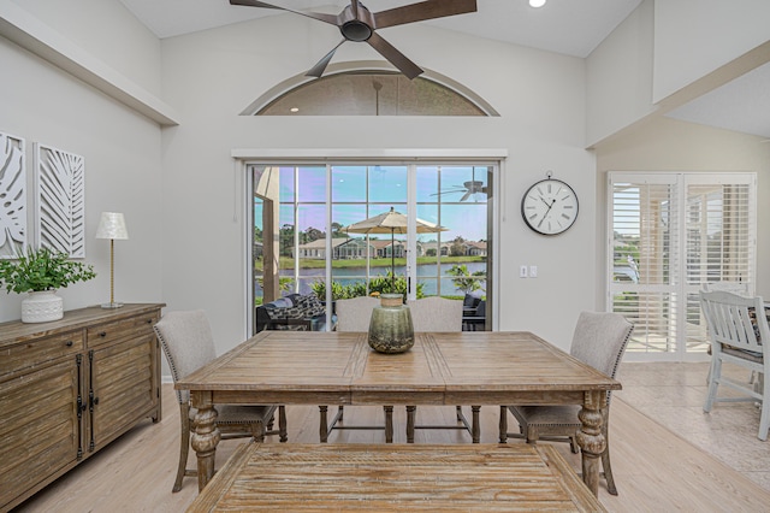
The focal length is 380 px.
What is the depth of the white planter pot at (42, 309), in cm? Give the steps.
Endpoints: (21, 306), (63, 306)
True size ≈ 24.6 cm
Apparent size = 63 - 21 = 42 px
Distance from the camera = focal length * true size / apparent size = 380 * 24.6 / 42 = 222.6 cm
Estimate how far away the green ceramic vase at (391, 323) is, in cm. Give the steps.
Endpoints: (390, 293), (390, 354)
True size ≈ 32.2 cm
Apparent size = 354 - 293 = 61 px
Distance from the camera = focal length * true size / apparent size = 380 * 32.2 / 61 = 200.6 cm
